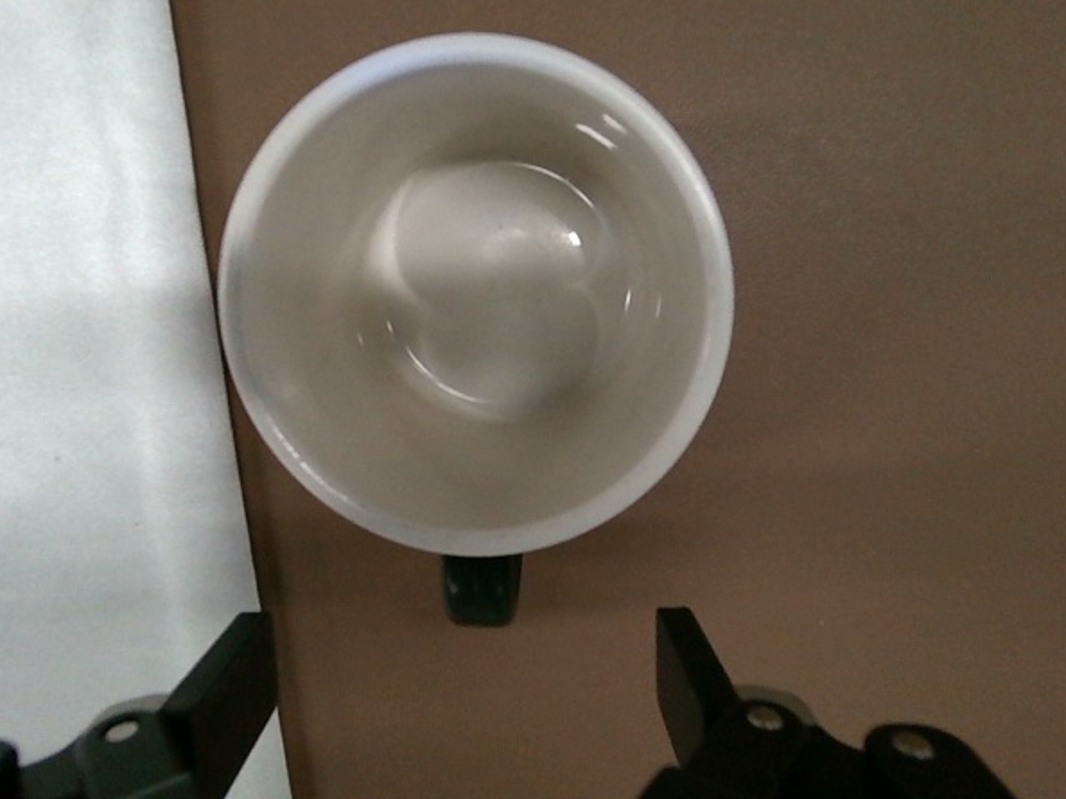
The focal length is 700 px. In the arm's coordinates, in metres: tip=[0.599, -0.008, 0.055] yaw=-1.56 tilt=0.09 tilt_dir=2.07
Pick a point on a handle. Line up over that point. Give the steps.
Handle: at (481, 584)
Going straight down, the gripper lands at: (471, 605)
Error right in the picture ≈ 0.003 m
Error up in the picture ≈ 0.006 m
Picture right, in the arm's axes = (cos(yaw), sin(yaw)) = (cos(-1.56), sin(-1.56)) = (0.011, -1.000)
Picture up, in the arm's axes = (-sin(yaw), cos(yaw)) = (1.000, 0.011)
Move = error right × picture right + error up × picture up = 0.003 × (0.011, -1.000) + 0.006 × (1.000, 0.011) = (0.006, -0.003) m
Goal = tip + move = (0.599, -0.008) + (0.006, -0.003) = (0.605, -0.011) m
Length of the move = √(0.006² + (-0.003)²) = 0.007 m
Lined up before moving (within 0.02 m)? 0.007 < 0.02, so yes
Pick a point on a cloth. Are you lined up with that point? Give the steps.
Cloth: at (96, 564)
Going straight down, the gripper lands at: (471, 605)
Error right in the picture ≈ -0.136 m
Error up in the picture ≈ -0.017 m (as if seen from straight overhead; perspective puts the point's pixel above the landing spot)
Picture right, in the arm's axes = (cos(yaw), sin(yaw)) = (cos(-1.56), sin(-1.56)) = (0.011, -1.000)
Picture up, in the arm's axes = (-sin(yaw), cos(yaw)) = (1.000, 0.011)
Move = error right × picture right + error up × picture up = -0.136 × (0.011, -1.000) + (-0.017) × (1.000, 0.011) = (-0.018, 0.136) m
Goal = tip + move = (0.599, -0.008) + (-0.018, 0.136) = (0.581, 0.128) m
Length of the move = √((-0.018)² + 0.136²) = 0.137 m
Lined up (within 0.02 m)? 0.137 ≥ 0.02, so no
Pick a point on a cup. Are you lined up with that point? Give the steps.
Cup: at (478, 297)
Going straight down, the gripper lands at: (471, 605)
Error right in the picture ≈ -0.002 m
Error up in the picture ≈ 0.074 m
Picture right, in the arm's axes = (cos(yaw), sin(yaw)) = (cos(-1.56), sin(-1.56)) = (0.011, -1.000)
Picture up, in the arm's axes = (-sin(yaw), cos(yaw)) = (1.000, 0.011)
Move = error right × picture right + error up × picture up = -0.002 × (0.011, -1.000) + 0.074 × (1.000, 0.011) = (0.074, 0.003) m
Goal = tip + move = (0.599, -0.008) + (0.074, 0.003) = (0.673, -0.005) m
Length of the move = √(0.074² + 0.003²) = 0.074 m
Lined up (within 0.02 m)? 0.074 ≥ 0.02, so no
